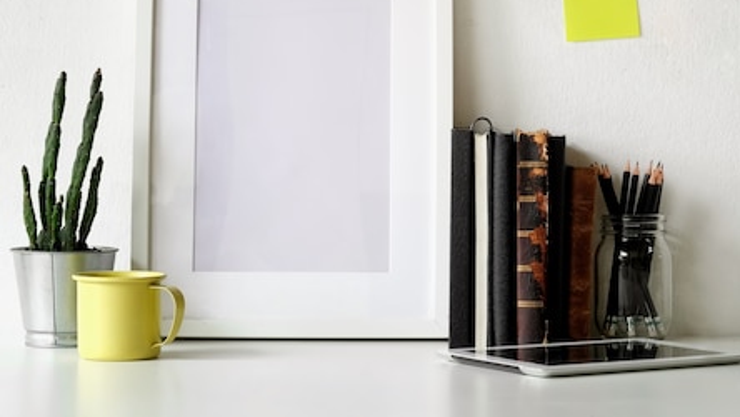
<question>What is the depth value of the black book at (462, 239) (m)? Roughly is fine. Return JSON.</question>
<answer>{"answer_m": 2.1}</answer>
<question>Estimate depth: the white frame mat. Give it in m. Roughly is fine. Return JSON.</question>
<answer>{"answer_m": 2.2}</answer>
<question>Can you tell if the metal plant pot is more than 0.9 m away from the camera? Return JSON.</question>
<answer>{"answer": true}</answer>
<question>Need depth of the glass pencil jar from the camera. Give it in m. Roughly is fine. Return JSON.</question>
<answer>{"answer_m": 2.2}</answer>
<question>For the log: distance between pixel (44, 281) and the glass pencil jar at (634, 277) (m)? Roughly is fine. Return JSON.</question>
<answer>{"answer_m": 0.6}</answer>
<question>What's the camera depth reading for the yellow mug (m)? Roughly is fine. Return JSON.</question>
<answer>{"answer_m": 2.0}</answer>
